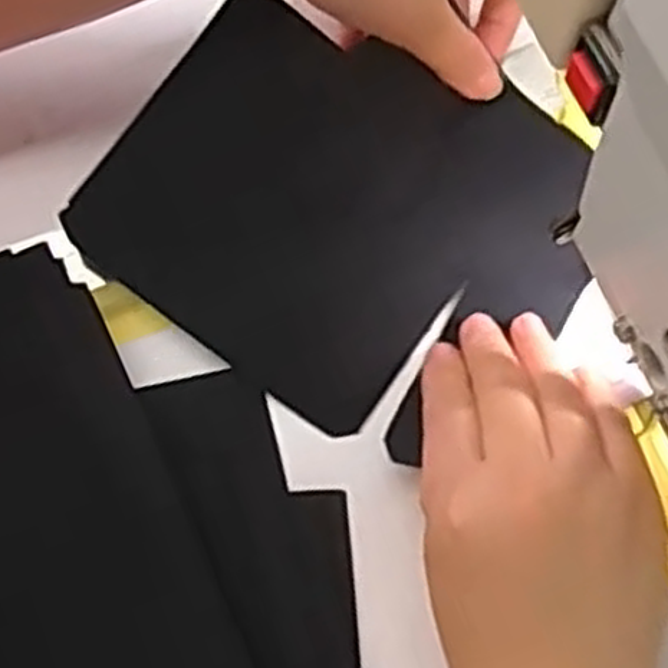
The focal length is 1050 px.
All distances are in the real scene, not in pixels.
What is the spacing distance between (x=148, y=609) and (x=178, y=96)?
0.594 feet

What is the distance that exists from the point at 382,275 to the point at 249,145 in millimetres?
68

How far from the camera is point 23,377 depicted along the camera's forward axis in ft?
1.208

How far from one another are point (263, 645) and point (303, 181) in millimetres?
164

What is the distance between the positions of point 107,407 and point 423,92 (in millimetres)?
164

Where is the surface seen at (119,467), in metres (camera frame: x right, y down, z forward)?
(-0.073, 0.046, 0.357)

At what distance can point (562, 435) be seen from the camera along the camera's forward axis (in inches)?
12.35

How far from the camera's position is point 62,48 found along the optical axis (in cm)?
40.2

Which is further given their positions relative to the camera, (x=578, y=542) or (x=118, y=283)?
(x=118, y=283)

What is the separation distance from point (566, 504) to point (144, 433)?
14.7 centimetres

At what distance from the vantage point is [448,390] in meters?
0.342

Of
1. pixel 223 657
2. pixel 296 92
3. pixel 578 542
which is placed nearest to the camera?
pixel 578 542

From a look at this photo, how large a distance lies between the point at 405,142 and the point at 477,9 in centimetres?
6.5

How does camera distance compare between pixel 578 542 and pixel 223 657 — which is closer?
pixel 578 542

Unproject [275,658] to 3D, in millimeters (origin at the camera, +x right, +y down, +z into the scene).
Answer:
(-20, 107, 347)

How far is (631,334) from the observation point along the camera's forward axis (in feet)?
0.958

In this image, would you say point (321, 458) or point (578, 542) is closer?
point (578, 542)

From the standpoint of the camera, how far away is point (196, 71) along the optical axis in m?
0.380

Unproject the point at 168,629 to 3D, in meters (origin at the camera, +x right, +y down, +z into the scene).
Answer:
(-0.055, 0.098, 0.346)

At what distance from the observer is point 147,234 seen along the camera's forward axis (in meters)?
0.376

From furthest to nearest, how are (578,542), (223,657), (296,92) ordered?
(296,92), (223,657), (578,542)

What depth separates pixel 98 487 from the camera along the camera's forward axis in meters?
0.354

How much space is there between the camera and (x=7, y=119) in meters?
0.402
